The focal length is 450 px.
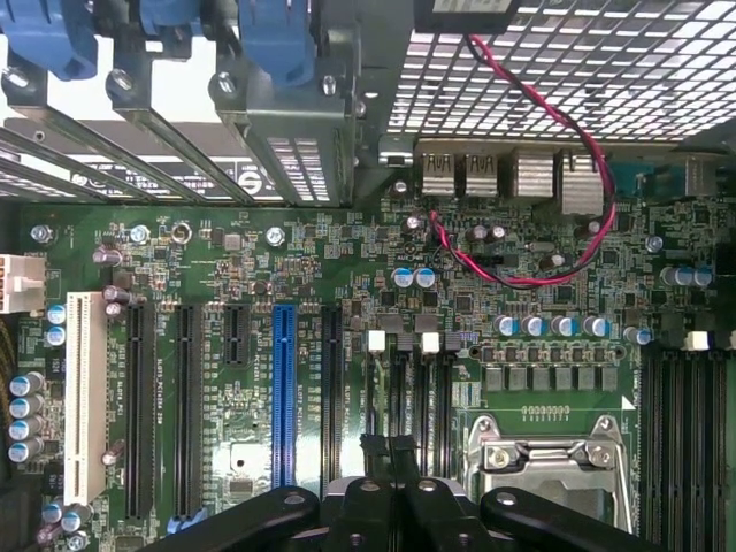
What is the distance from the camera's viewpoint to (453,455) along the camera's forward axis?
0.659 ft

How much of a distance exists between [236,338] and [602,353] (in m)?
0.163

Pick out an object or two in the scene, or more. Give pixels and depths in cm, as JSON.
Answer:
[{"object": "green motherboard", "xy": [346, 275], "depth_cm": 20.1}]

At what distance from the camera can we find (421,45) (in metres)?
0.103

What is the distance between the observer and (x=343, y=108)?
0.092 metres

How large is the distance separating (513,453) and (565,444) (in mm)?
24

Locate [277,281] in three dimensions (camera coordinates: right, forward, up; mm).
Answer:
(-39, 200, 0)

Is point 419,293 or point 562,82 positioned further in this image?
point 419,293

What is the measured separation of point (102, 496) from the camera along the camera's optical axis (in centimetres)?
19.6

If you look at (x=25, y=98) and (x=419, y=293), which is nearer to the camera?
(x=25, y=98)

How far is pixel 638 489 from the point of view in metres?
0.205

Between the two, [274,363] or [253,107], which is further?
[274,363]

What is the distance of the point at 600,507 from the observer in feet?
0.663

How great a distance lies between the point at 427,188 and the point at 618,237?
95 millimetres

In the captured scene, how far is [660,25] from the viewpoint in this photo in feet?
0.307

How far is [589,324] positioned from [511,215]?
0.060 meters

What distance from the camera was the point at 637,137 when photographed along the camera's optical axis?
0.544 feet

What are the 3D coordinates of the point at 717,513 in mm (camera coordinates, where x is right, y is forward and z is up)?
(160, 205, -106)
